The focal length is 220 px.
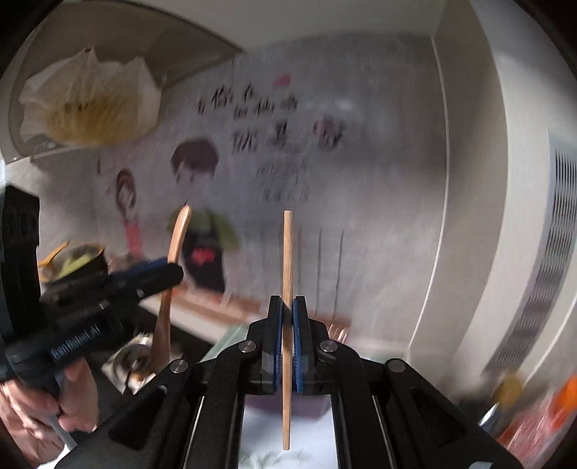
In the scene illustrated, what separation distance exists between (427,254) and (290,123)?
34.0 cm

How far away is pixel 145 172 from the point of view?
0.548 m

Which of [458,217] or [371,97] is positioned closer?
[458,217]

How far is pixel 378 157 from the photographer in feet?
1.055

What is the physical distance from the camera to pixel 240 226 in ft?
1.559

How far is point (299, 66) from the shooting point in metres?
0.305

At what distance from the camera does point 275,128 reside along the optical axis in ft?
1.209

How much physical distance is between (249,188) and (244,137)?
105 mm

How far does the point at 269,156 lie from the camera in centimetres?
39.3

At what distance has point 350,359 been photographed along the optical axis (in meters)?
0.070

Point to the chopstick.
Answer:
(287, 325)

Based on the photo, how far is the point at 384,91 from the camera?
10.80 inches

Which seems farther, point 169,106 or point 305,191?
point 169,106

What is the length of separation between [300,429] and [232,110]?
2.090 feet

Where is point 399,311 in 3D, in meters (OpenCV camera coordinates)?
(0.228, 0.137, 0.401)

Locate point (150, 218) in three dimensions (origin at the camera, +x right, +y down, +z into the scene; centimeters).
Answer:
(-43.6, -8.5, 60.4)

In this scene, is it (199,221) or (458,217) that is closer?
(458,217)

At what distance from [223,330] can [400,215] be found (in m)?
0.533
